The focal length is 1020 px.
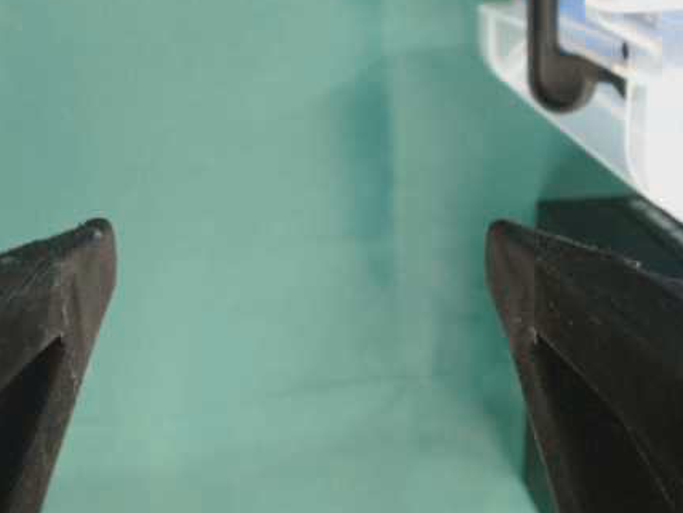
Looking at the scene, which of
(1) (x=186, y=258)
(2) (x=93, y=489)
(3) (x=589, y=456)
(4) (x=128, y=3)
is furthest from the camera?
(2) (x=93, y=489)

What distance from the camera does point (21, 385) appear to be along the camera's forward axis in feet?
0.45

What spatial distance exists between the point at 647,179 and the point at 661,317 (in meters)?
0.15

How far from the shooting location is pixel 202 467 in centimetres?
45.4

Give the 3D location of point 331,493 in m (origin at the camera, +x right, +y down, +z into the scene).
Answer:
(-0.005, 0.108, 0.471)

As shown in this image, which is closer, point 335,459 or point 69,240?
point 69,240

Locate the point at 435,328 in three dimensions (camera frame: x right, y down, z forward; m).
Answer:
(0.041, 0.031, 0.447)

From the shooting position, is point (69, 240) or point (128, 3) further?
point (128, 3)

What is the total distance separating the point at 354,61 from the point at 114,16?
0.09 m

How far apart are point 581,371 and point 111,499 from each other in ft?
1.20

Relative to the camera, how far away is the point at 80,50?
37.5cm

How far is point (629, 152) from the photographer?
26.7 cm

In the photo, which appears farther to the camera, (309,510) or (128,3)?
(309,510)

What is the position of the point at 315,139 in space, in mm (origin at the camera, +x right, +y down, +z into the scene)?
(-10, -46, 404)

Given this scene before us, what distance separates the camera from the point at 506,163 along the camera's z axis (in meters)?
0.42

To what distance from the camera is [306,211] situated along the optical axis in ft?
1.36

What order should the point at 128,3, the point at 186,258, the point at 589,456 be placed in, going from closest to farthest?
the point at 589,456 → the point at 128,3 → the point at 186,258

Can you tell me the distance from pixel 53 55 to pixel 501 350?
0.751ft

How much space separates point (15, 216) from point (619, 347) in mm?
325

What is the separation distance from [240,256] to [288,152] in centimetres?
4.8

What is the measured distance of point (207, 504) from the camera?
18.20 inches

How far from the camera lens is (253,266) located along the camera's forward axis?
42.0cm

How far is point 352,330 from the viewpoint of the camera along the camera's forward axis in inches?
17.33
